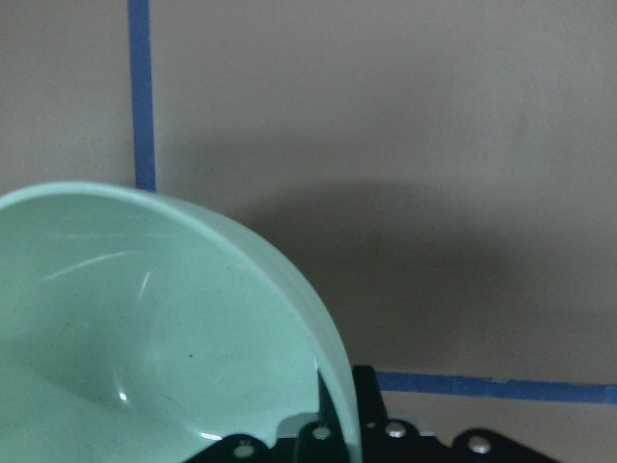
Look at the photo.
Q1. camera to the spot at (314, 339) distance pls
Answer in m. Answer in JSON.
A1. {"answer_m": 0.133}

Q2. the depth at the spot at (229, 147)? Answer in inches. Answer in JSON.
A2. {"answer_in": 8.2}

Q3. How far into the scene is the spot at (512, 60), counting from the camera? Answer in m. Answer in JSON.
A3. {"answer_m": 0.190}

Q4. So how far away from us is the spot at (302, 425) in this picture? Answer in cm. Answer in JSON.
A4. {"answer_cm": 12.3}

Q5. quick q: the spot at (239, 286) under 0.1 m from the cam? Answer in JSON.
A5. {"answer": false}

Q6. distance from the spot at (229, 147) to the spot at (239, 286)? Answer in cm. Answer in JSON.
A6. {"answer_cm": 7.0}

